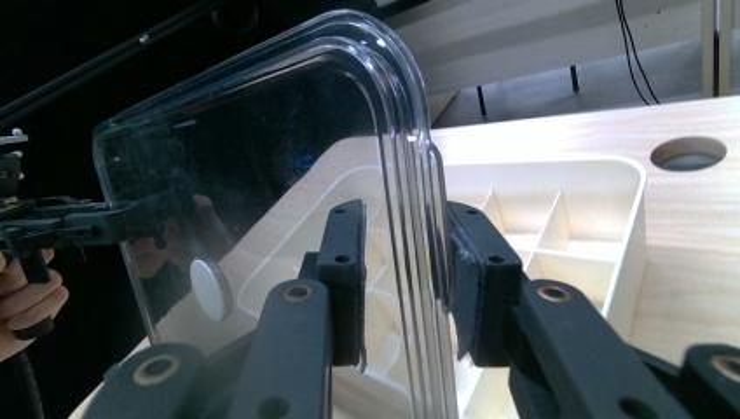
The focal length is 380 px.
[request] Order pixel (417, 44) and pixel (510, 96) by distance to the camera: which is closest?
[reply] pixel (417, 44)
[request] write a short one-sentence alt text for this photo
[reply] a dark gripper holds a clear plastic cover over a pale compartment box on a light wood table.
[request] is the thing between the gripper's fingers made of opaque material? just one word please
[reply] no
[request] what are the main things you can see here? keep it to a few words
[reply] gripper fingers, clear plastic lid, divided white box, wooden table, a hand
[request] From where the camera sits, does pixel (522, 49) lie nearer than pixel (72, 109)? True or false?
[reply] false
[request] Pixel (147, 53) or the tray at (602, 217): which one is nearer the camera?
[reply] the tray at (602, 217)
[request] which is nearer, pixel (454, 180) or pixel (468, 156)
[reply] pixel (454, 180)
